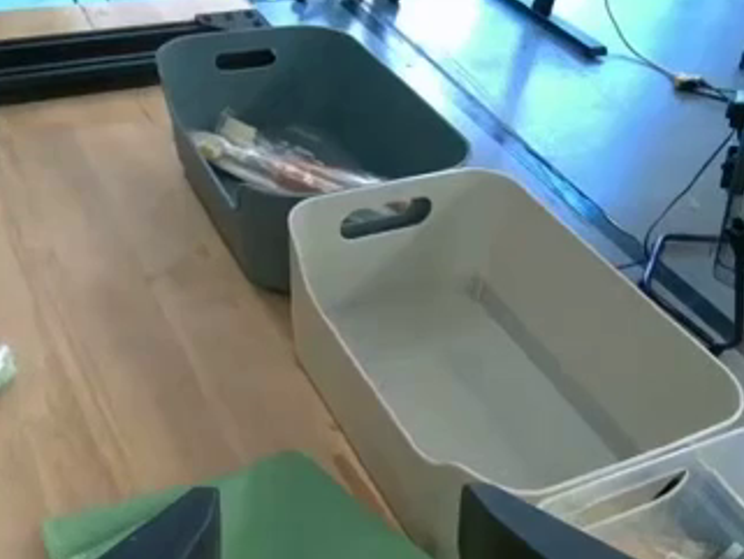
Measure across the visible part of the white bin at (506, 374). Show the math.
True span ≈ 15.4 cm
Opposite edges: (331, 412), (607, 264)
Span in the image = √((607 − 331)² + (412 − 264)²) = 313 px
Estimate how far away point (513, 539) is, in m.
0.09
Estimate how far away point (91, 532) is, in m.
0.32
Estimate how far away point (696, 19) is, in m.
3.13
